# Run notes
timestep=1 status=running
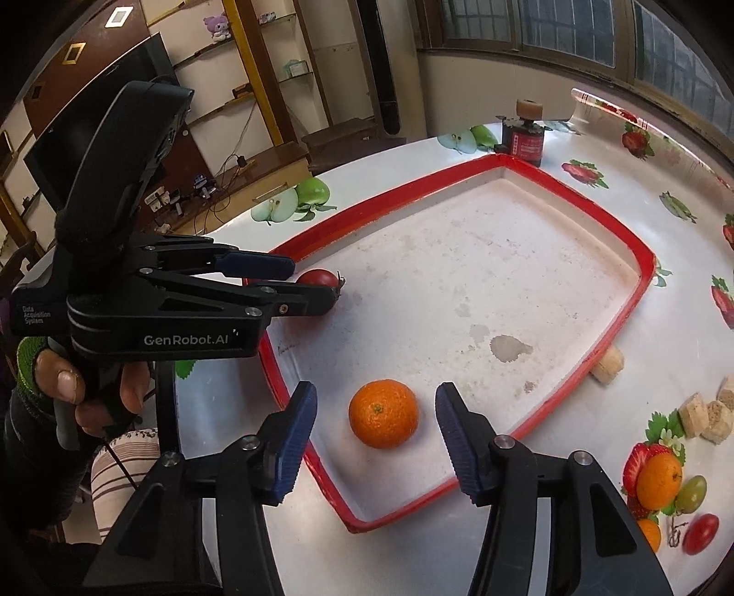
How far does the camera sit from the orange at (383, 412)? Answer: Approx. 0.127 meters
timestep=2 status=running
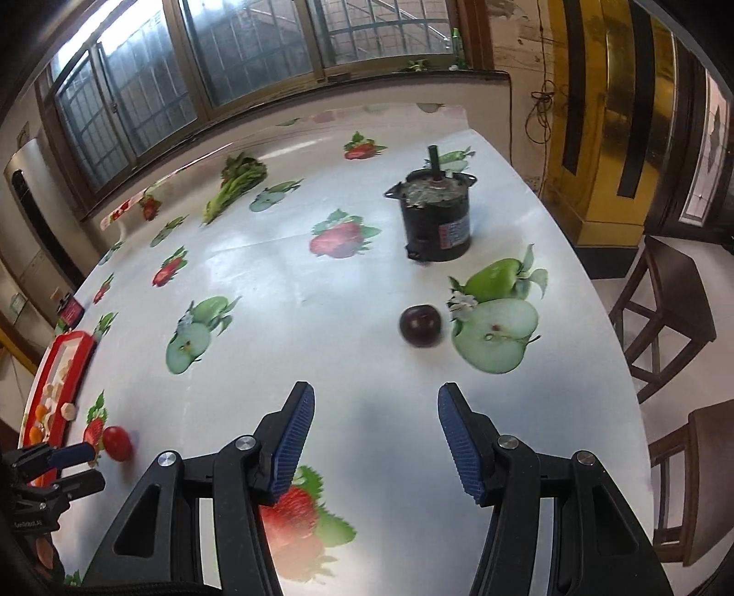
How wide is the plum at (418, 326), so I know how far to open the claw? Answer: Approx. 0.028 meters
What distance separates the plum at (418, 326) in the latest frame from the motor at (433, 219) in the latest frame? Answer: Approx. 0.085 meters
